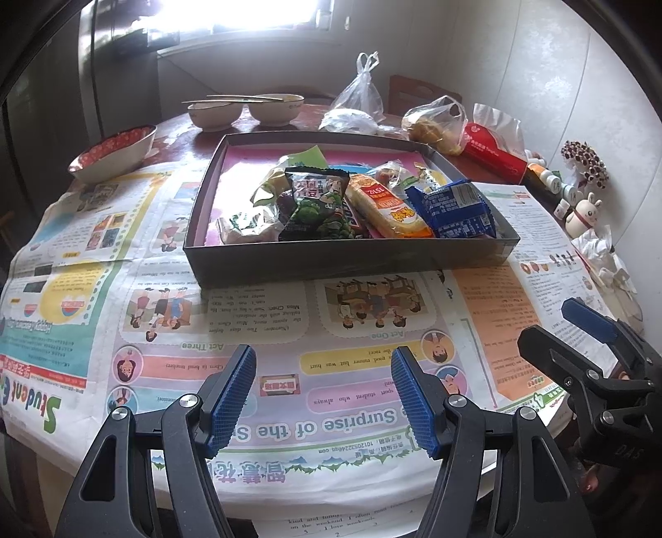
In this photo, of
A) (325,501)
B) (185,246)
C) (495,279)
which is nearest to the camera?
(325,501)

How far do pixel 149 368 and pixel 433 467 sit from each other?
7.21 inches

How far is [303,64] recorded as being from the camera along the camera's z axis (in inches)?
36.03

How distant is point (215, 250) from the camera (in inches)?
5.79

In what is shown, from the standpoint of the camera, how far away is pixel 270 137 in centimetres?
29.6

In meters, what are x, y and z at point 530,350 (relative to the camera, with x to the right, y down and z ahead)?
(0.108, 0.035, 0.100)

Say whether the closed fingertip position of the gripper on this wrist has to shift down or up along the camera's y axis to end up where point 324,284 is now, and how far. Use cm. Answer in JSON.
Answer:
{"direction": "up", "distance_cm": 3.4}

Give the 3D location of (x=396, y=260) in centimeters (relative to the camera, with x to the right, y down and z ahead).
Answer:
(5.4, -1.7, 19.0)

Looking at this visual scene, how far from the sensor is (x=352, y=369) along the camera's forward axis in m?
0.150

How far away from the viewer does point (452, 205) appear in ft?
0.646

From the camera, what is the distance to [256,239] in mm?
168

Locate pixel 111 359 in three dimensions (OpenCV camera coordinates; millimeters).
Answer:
(-147, 52, 123)

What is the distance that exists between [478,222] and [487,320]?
8.6 centimetres

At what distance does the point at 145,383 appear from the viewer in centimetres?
12.1

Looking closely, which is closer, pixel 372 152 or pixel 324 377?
pixel 324 377

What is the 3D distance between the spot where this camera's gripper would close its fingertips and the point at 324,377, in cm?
2.6

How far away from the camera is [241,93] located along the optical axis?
3.173 feet

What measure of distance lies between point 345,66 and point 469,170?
1.050 m

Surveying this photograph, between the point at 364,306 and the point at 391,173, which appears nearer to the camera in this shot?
the point at 364,306

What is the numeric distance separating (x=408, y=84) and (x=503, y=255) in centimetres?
118.4

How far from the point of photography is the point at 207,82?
86.8 cm

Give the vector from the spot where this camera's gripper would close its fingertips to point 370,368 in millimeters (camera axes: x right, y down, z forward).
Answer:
(28, 18, 21)

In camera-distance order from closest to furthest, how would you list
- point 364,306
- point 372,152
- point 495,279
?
point 364,306 → point 495,279 → point 372,152

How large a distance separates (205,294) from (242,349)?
0.270 feet

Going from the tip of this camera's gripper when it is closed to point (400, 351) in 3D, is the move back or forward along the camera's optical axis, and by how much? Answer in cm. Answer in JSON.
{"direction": "back", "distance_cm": 2.2}

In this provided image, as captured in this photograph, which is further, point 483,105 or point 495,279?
point 483,105

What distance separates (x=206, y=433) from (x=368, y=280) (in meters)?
0.160
